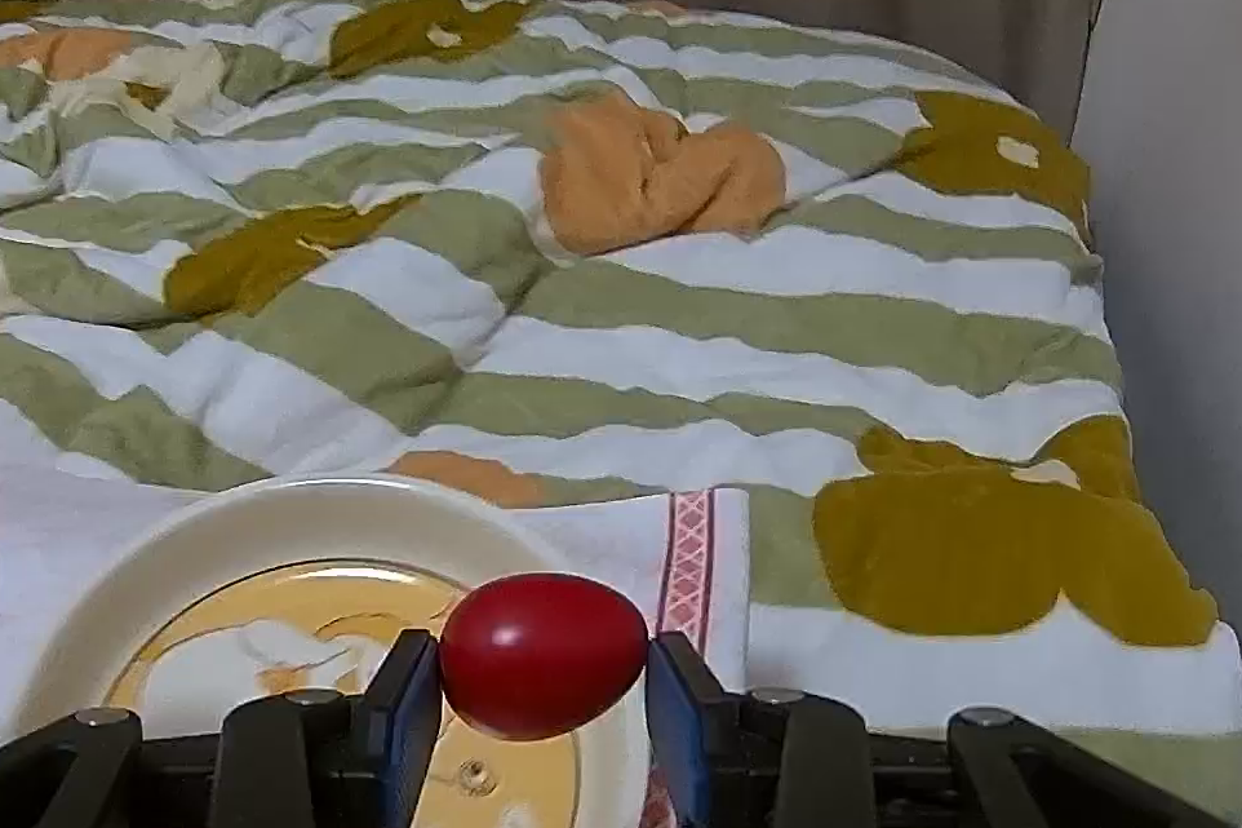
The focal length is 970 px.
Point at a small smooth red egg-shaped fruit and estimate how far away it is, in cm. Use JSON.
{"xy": [541, 656], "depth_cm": 13.5}
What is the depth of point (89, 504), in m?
0.39
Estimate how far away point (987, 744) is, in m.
0.09
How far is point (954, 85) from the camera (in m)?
1.00
